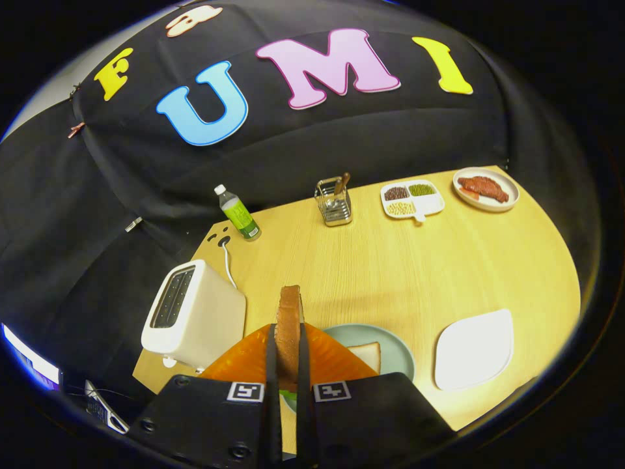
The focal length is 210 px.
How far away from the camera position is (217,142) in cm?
61.1

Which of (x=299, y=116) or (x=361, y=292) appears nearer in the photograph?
(x=361, y=292)

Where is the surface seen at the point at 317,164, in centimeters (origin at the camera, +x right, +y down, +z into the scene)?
(2.0, -26.1, 66.1)

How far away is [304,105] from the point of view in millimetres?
514

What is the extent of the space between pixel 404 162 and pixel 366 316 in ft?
1.83

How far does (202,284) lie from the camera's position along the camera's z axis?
0.30 meters

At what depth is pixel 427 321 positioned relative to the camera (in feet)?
0.92

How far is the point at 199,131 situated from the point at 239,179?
0.26 m

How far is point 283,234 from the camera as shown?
1.947 feet

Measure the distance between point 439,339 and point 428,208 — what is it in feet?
1.10

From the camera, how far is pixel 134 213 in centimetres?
78.8

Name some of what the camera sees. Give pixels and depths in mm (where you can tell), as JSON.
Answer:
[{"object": "white toaster", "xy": [192, 314], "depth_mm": 253}, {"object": "green-labelled bottle", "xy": [238, 213], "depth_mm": 585}, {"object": "pale green plate", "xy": [399, 348], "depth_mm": 250}, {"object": "white tray", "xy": [474, 350]}, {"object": "metal utensil holder", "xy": [333, 202], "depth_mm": 513}]

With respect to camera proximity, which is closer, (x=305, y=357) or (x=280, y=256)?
(x=305, y=357)

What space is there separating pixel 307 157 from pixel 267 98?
0.26m

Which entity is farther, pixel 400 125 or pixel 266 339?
pixel 400 125

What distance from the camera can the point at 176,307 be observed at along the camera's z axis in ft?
0.85

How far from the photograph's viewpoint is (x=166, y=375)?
30.3 cm

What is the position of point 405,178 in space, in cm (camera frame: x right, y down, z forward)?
(30.6, -20.8, 62.8)
